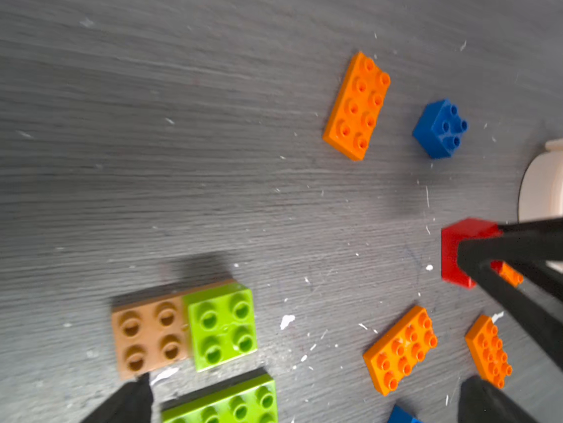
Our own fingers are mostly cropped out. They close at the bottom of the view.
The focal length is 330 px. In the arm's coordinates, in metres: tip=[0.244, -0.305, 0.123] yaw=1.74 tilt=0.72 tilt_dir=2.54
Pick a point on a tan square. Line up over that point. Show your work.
Tan square: pixel (151, 335)
Going straight down, the gripper lands at: (215, 329)
Error right in the picture ≈ -0.025 m
Error up in the picture ≈ -0.005 m
Picture right, in the arm's axes = (cos(yaw), sin(yaw)) = (cos(1.74), sin(1.74)) = (-0.168, 0.986)
Picture up, in the arm's axes = (-sin(yaw), cos(yaw)) = (-0.986, -0.168)
Move = error right × picture right + error up × picture up = -0.025 × (-0.168, 0.986) + (-0.005) × (-0.986, -0.168) = (0.009, -0.024) m
New position = tip + move = (0.244, -0.305) + (0.009, -0.024) = (0.253, -0.329) m
Length of the move = √(0.009² + (-0.024)²) = 0.026 m
Lined up before the move (within 0.02 m)? 0.026 ≥ 0.02, so no
